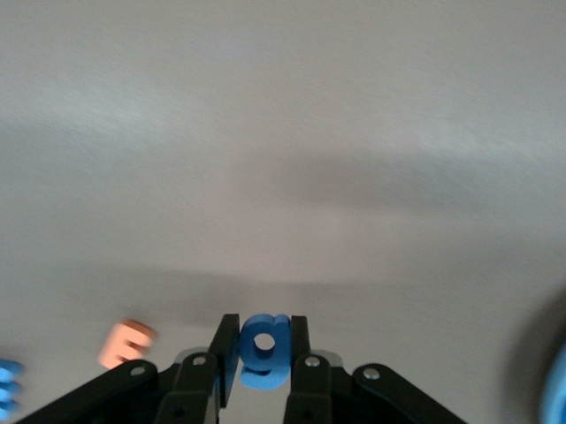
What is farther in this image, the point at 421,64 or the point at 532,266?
the point at 532,266

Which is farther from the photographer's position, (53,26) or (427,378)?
(427,378)

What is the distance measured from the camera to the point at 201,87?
0.624ft

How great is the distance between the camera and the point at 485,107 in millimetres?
197

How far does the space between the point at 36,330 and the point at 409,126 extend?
260 millimetres

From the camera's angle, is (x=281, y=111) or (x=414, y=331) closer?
(x=281, y=111)

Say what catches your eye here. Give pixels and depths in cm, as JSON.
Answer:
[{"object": "blue letter", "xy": [266, 352], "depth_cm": 15.1}]

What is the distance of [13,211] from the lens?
199mm

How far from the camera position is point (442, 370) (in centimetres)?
22.7

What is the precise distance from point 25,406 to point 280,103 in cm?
25.3

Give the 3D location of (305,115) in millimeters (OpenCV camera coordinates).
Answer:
(11, -57, 195)

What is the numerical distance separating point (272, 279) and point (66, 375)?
0.148m

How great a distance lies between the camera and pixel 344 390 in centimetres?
10.9

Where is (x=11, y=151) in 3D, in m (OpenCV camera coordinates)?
(-0.156, -0.037, 0.193)

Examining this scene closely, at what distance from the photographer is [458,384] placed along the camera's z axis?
23.0 cm

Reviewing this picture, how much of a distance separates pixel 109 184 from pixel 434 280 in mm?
206

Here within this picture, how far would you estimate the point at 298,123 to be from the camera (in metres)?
0.195

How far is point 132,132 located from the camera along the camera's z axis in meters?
0.193
